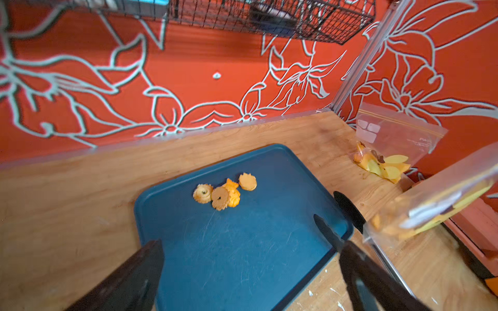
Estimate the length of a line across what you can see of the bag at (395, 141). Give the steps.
Actual size ≈ 18.5 cm
Endpoints: (382, 177), (405, 114)
Size in pixels = sqrt((405 - 382)^2 + (177 - 114)^2) = 67 px
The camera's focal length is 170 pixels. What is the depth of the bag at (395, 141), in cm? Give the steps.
Distance from the camera = focal length * actual size / size in pixels = 170 * 18.5 / 67 = 46.9 cm
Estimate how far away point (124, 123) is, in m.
0.384
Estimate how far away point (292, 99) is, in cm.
63.4
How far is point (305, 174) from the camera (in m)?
0.460
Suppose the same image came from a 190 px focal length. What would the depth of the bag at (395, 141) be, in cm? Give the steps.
Distance from the camera = focal length * actual size / size in pixels = 190 * 18.5 / 67 = 52.5 cm
